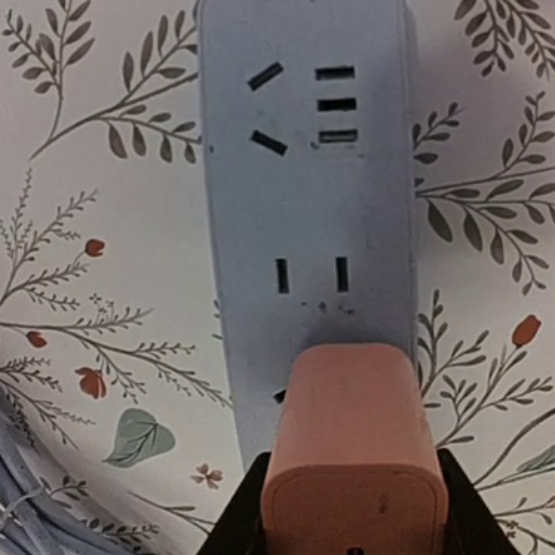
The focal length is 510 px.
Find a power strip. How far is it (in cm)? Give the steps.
Position in the image: (307, 51)
Edge pixels: (211, 219), (410, 209)
Size in the image = √((410 − 211)² + (219 − 209)²) = 199 px
Physical size ≈ 4.2 cm
Distance from the camera = focal length × physical size / size in the image = 510 × 4.2 / 199 = 10.8 cm
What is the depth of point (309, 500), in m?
0.064
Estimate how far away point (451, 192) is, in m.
0.128
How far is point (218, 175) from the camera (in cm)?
10.3
